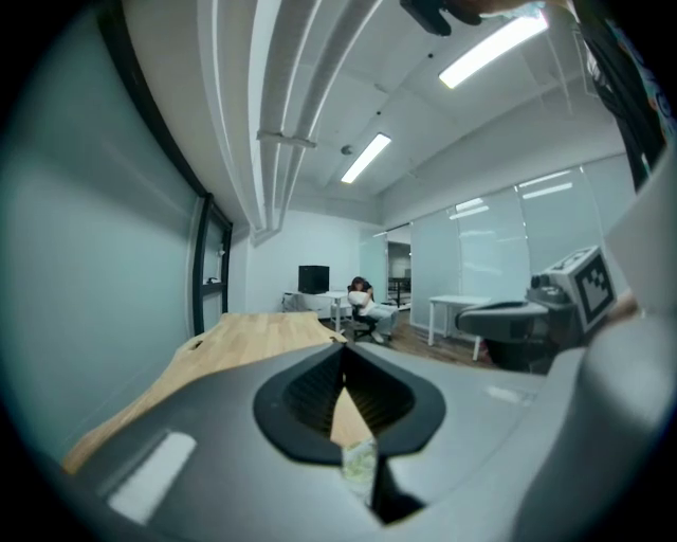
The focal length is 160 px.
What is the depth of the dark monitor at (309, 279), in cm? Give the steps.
True size ≈ 54.5 cm
Edges: (298, 279), (328, 279)
Size in pixels = 328 − 298 = 30 px
Depth = focal length × true size / size in pixels = 160 × 54.5 / 30 = 290.7 cm
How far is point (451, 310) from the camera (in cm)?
250.4
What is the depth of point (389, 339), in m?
2.64
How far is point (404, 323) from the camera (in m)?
3.53
